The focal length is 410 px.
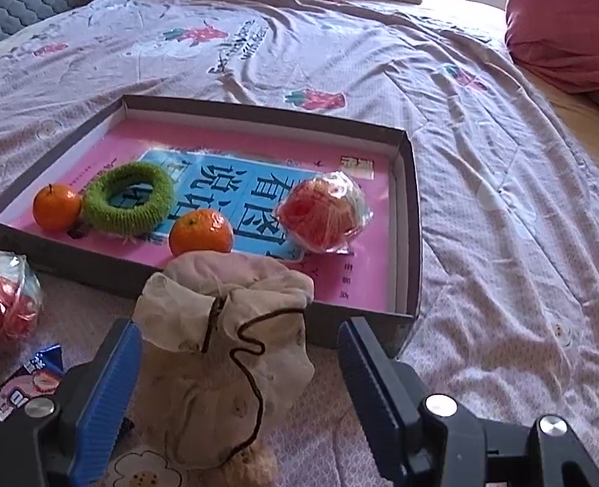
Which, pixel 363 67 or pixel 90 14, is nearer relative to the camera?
pixel 363 67

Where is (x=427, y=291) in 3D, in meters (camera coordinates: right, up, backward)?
(0.087, -0.033, -0.265)

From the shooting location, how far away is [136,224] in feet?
0.86

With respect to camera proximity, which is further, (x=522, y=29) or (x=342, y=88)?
(x=522, y=29)

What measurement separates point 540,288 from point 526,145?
25.8cm

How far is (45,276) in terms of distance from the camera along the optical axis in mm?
238

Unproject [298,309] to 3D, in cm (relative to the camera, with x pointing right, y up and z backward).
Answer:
(0.0, -2.9, -17.5)

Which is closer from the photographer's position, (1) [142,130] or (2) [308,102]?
(1) [142,130]

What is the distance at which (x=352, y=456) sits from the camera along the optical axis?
18.0cm

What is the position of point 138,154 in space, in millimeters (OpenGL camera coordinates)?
(-151, 84, -357)

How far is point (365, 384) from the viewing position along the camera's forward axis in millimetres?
95

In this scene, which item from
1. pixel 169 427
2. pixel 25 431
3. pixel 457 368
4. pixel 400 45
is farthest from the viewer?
pixel 400 45

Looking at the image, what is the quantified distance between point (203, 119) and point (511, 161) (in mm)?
345

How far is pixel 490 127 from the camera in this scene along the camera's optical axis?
1.485ft

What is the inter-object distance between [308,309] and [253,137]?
23.1cm

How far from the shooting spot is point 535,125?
46.9cm

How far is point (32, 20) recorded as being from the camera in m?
0.76

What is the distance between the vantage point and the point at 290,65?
1.773ft

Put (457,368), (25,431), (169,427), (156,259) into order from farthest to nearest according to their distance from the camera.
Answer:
(156,259) → (457,368) → (169,427) → (25,431)

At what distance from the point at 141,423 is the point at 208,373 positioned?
0.05m

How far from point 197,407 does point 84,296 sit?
0.406 feet

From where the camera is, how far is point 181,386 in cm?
16.6

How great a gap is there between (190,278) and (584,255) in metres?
0.32
